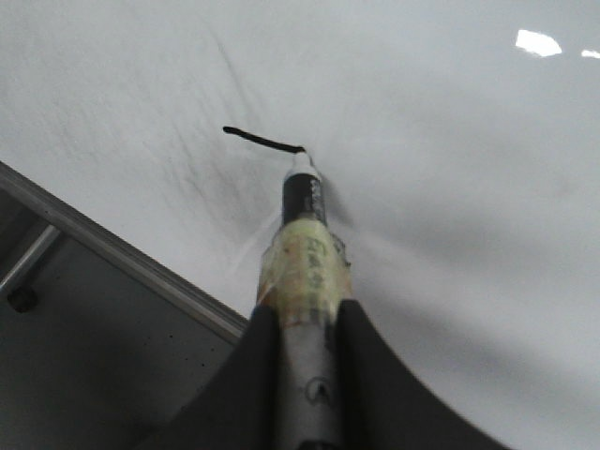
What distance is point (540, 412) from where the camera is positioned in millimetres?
182

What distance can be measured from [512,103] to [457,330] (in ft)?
0.299

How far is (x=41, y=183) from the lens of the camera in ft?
0.936

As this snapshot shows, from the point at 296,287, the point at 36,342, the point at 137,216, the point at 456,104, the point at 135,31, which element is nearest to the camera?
the point at 296,287

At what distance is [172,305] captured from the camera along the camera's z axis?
26.2 cm

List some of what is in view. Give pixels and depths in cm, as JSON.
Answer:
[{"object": "marker", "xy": [304, 253], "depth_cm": 12.7}, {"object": "stroke", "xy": [263, 142], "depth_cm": 19.5}]

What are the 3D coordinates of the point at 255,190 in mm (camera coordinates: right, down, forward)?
(-22, -11, 208)

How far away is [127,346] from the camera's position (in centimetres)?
111.5

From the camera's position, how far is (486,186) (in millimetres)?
158

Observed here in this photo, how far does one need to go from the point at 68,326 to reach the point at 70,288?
3.89 inches

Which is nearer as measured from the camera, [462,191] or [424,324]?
[462,191]

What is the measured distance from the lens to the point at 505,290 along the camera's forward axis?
169mm

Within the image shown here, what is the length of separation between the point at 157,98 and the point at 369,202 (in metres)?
0.111

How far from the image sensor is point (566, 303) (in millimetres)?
161

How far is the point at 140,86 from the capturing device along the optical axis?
21.6 cm

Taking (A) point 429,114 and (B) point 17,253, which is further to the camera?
(B) point 17,253

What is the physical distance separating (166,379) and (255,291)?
95.1 cm

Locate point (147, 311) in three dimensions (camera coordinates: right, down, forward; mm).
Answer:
(-386, 239, 1140)
